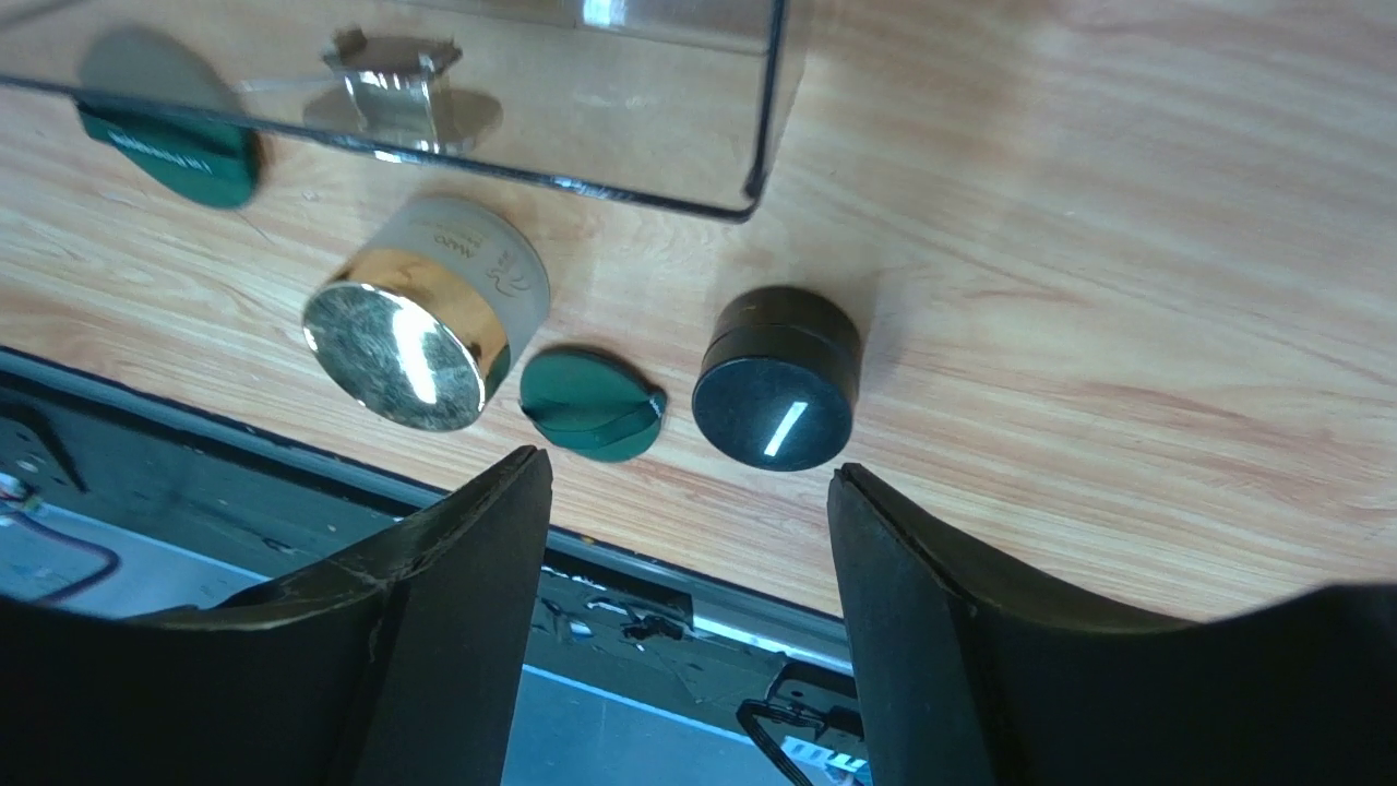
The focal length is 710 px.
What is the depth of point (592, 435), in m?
0.26
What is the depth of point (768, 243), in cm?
19.5
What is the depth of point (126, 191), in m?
0.24
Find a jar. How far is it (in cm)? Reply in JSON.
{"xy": [777, 380], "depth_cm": 18.4}
